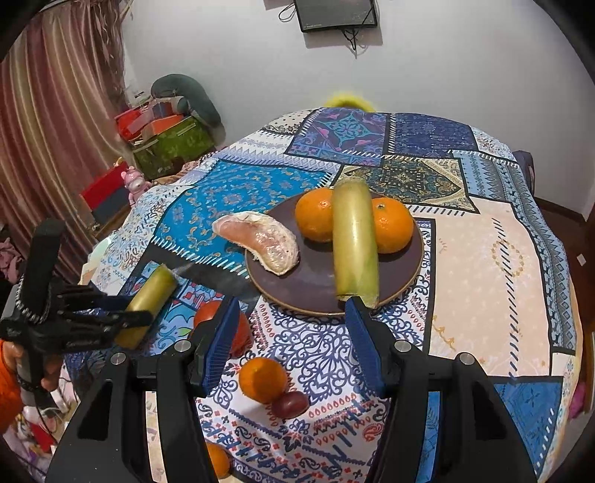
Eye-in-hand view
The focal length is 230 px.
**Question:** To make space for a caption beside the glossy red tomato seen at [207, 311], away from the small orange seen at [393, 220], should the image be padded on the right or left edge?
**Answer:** Left

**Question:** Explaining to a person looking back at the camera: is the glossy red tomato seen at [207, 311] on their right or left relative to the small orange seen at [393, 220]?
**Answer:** Right

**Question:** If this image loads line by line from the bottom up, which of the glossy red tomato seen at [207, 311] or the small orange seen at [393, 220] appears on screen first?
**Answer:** The glossy red tomato

